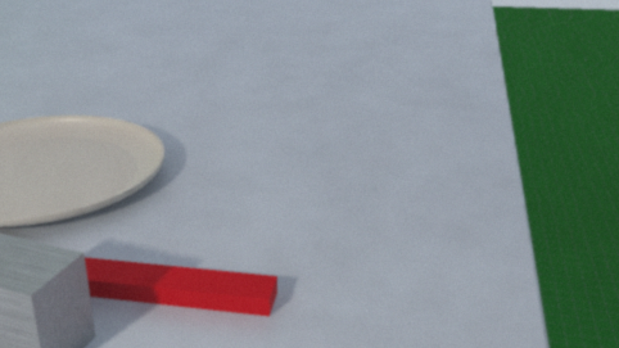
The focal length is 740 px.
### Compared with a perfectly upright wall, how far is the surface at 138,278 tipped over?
89°

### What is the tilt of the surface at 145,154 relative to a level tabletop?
19°

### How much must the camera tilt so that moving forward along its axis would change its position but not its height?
25°

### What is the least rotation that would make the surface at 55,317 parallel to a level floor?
90°

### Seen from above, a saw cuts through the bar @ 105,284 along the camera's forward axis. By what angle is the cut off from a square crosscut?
8°

